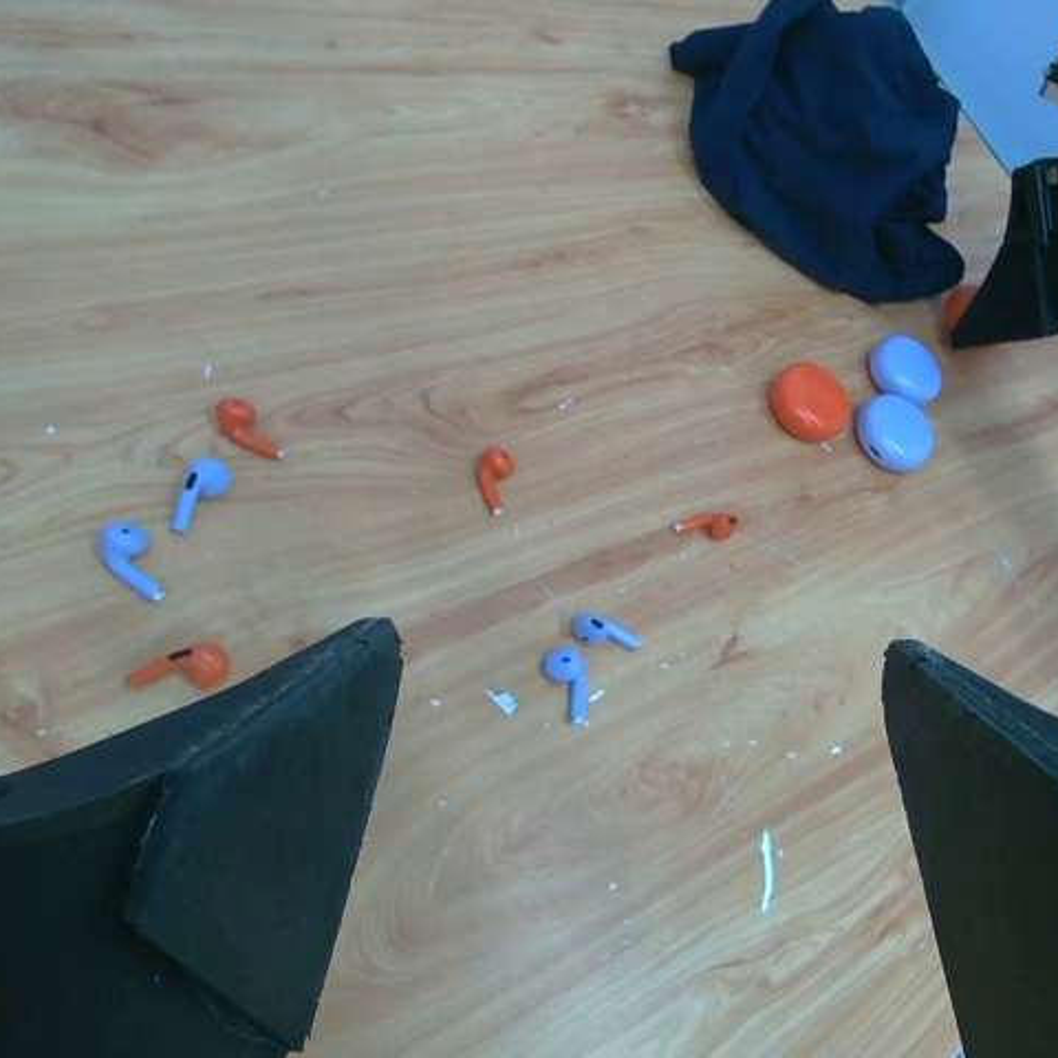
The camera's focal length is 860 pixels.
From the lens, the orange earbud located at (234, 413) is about 14.0 in away.
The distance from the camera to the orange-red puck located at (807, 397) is 19.3 in.
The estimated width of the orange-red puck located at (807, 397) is 1.9 in.
